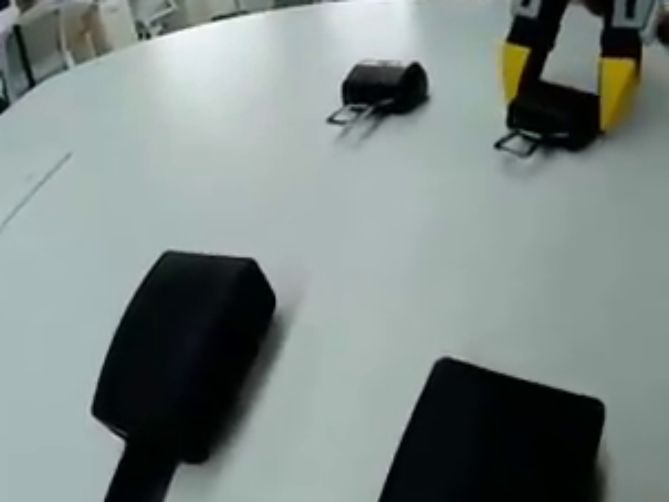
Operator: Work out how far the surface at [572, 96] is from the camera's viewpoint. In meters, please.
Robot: 0.244 m
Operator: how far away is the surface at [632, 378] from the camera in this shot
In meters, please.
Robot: 0.131 m
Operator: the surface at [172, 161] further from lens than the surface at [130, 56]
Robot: No
